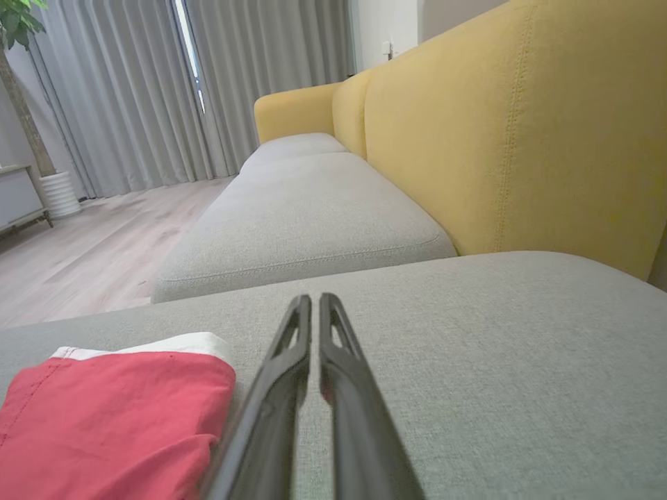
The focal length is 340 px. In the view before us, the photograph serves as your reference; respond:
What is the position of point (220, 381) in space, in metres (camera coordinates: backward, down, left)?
(-0.218, 0.088, 0.075)

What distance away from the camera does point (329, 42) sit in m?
3.225

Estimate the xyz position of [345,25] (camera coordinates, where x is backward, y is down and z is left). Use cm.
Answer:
(-319.3, -199.3, -10.3)

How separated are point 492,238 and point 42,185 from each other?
3169 millimetres

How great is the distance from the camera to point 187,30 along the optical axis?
121.43 inches

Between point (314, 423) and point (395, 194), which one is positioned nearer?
point (314, 423)

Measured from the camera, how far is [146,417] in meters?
0.188

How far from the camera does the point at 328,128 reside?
2.626 metres

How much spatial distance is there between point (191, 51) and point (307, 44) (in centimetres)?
105.1

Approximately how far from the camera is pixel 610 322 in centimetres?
29.7

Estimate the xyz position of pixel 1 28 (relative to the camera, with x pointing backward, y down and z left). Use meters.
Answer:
(-2.361, -1.639, 2.434)

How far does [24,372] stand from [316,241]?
0.445 metres

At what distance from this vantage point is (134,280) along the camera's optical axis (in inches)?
55.27

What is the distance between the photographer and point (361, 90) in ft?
5.059

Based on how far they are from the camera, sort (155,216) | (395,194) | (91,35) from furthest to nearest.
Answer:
(91,35) → (155,216) → (395,194)

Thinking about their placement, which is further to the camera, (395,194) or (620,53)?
(395,194)

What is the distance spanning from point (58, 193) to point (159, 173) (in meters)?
0.963

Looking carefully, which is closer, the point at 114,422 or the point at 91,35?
the point at 114,422

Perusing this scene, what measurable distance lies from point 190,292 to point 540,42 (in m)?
0.627

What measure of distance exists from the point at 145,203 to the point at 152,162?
2.612 feet

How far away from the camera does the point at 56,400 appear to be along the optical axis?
20.0 centimetres

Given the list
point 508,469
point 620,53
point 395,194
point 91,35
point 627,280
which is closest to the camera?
point 508,469

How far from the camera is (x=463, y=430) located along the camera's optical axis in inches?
8.06
